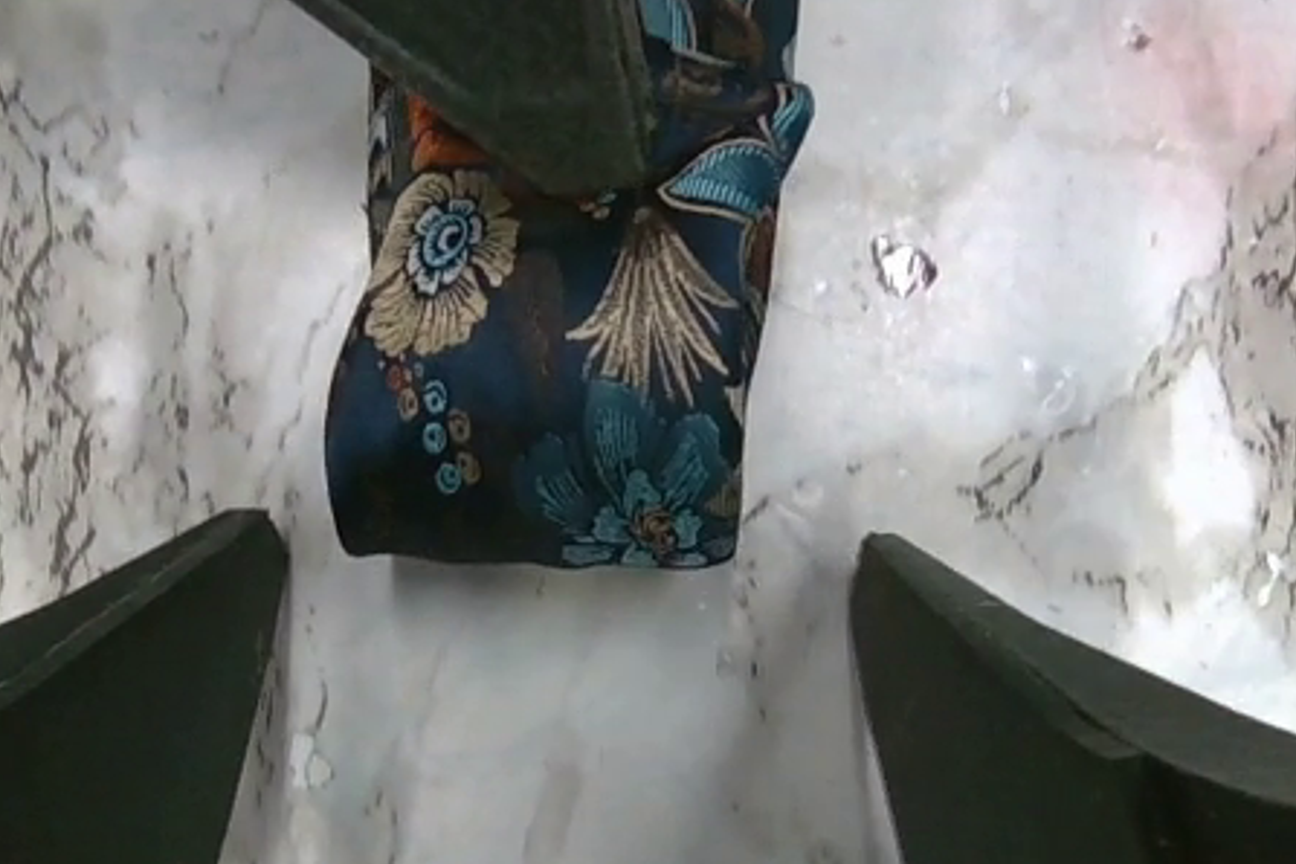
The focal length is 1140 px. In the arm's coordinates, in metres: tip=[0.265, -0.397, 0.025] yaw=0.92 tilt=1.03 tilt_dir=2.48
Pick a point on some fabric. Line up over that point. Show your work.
Fabric: pixel (546, 358)
Spot straight below the gripper: (542, 565)
Offset right in the image: about 0.002 m
Offset up in the image: about 0.020 m
Image right, in the arm's axes = (cos(yaw), sin(yaw)) = (cos(0.92), sin(0.92)) = (0.606, 0.796)
Image up, in the arm's axes = (-sin(yaw), cos(yaw)) = (-0.796, 0.606)
Move = offset right * image right + offset up * image up = 0.002 * (0.606, 0.796) + 0.020 * (-0.796, 0.606) = (-0.015, 0.014) m
Target = tip + move = (0.265, -0.397) + (-0.015, 0.014) = (0.250, -0.383) m
Length of the move = sqrt((-0.015)^2 + 0.014^2) = 0.021 m
Lined up to begin with (within 0.02 m)? 0.021 >= 0.02, so no
